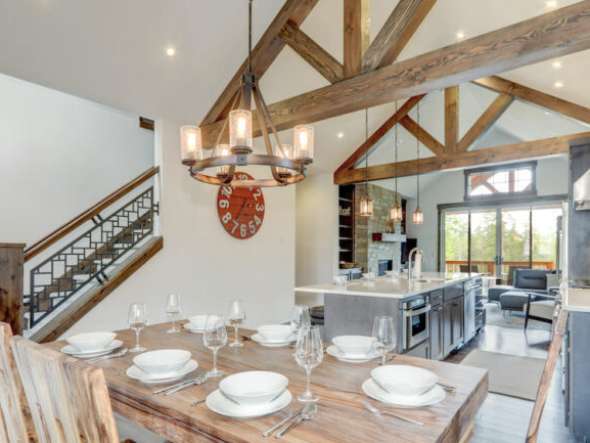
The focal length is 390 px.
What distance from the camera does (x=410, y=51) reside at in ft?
18.9

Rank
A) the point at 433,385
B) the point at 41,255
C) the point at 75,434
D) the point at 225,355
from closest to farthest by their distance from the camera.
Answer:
the point at 75,434
the point at 433,385
the point at 225,355
the point at 41,255

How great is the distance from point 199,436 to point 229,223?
4090 millimetres

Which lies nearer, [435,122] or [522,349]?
[522,349]

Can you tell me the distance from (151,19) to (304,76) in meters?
2.29

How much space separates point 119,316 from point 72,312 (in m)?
0.51

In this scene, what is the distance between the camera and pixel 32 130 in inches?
191

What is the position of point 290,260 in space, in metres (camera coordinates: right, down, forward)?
(-0.06, 0.62, 6.14)

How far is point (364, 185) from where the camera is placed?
8092 mm

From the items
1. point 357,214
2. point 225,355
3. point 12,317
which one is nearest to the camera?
point 225,355

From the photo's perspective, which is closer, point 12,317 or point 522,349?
point 12,317

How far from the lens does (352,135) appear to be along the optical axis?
6.80m

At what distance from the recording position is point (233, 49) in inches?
168

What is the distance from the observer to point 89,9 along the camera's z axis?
324cm

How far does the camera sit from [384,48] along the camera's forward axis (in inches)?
137

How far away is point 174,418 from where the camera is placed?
1.23m

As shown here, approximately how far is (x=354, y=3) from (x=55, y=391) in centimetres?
396

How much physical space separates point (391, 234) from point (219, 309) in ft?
17.2

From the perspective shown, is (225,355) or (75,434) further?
(225,355)

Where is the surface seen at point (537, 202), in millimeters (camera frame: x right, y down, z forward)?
(5808, -469, 9163)

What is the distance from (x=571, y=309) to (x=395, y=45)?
2.52 metres

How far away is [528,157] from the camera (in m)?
5.52

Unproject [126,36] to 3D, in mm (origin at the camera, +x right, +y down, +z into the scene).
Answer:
(-1542, -1695, 3548)
